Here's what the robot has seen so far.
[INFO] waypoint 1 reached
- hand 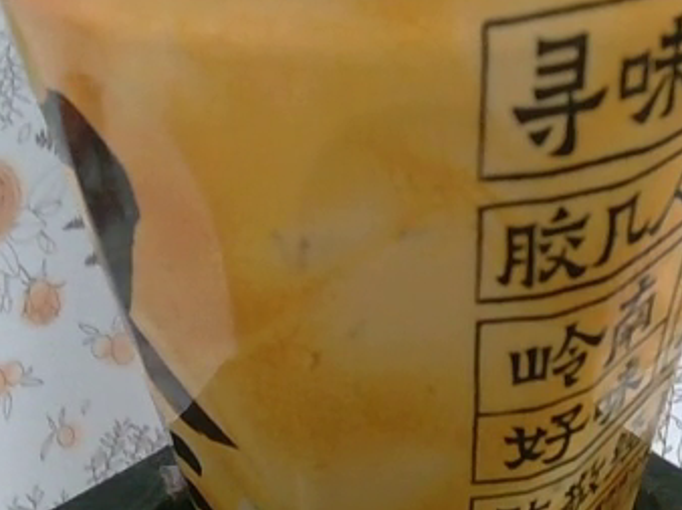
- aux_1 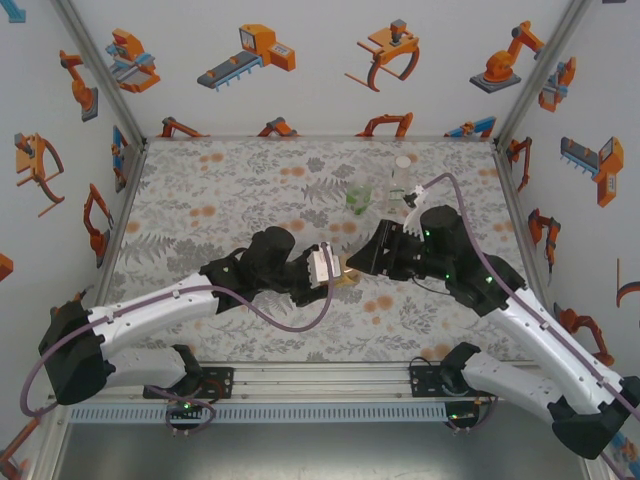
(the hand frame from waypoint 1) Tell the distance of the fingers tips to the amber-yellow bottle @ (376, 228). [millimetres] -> 102 millimeters.
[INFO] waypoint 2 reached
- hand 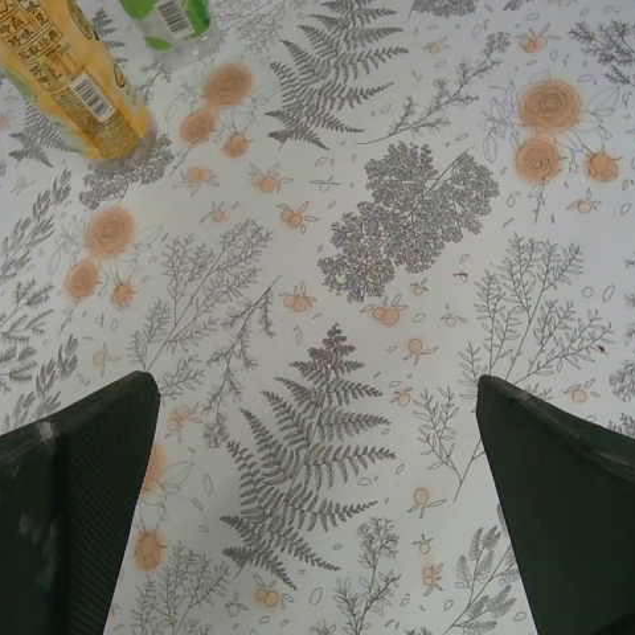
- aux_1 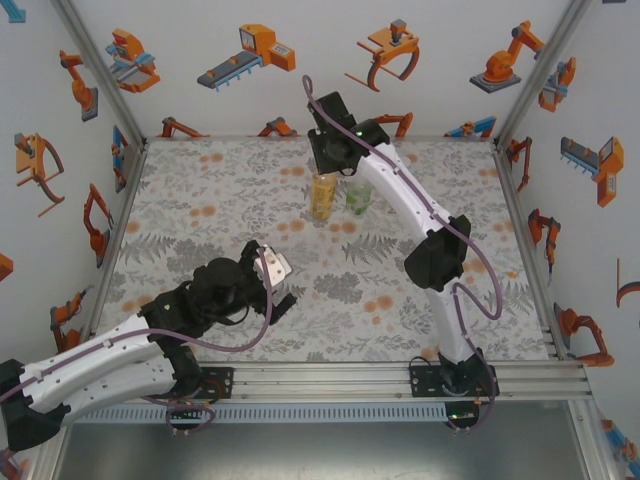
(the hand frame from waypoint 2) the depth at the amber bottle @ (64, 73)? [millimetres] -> 311 millimeters.
